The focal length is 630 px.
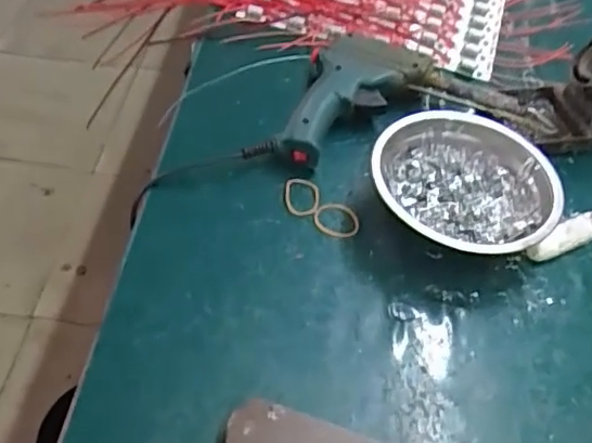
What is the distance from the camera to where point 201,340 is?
385 mm

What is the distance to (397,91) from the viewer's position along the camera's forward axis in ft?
1.690

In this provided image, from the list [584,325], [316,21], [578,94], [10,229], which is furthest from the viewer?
[10,229]

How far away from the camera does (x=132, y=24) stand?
0.698 m

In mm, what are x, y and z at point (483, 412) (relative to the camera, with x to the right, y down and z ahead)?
(108, 110, 356)

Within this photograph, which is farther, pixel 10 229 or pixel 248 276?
pixel 10 229

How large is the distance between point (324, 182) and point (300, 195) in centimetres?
2.6

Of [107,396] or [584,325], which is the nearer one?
[107,396]

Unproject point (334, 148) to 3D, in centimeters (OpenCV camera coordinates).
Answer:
(3.0, -5.6, 49.4)

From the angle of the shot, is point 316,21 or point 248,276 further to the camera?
point 316,21

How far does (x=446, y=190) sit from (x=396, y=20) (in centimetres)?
20.9

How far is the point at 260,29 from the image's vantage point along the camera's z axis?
0.574 metres

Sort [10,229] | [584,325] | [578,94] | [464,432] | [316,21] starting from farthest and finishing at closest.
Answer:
[10,229] > [316,21] > [578,94] > [584,325] > [464,432]

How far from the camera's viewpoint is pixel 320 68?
521mm

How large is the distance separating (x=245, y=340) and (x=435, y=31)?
355 mm

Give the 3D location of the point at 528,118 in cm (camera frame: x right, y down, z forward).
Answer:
(18.1, -8.0, 50.1)

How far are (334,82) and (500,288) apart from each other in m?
0.205

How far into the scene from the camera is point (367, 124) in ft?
1.655

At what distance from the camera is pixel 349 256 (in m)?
0.423

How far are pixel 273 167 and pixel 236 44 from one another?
0.152 meters

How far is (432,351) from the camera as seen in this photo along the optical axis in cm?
37.9

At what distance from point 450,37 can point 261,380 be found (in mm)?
381

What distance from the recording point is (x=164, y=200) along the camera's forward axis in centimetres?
45.5
